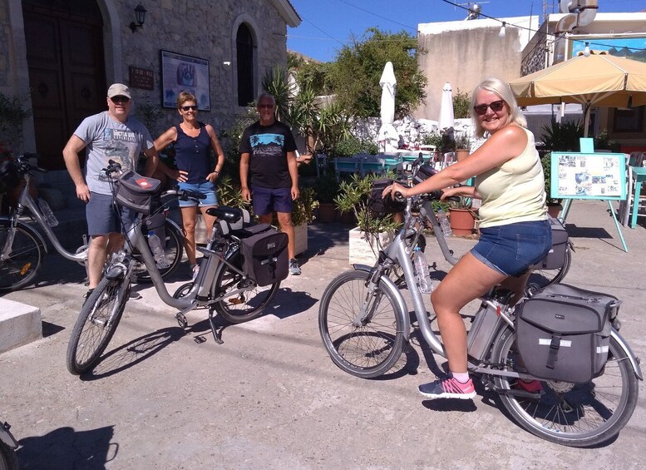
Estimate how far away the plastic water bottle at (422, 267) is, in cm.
346.7
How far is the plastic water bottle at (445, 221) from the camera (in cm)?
465.6
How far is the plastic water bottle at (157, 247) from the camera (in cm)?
428.1
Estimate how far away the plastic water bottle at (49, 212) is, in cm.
531.2
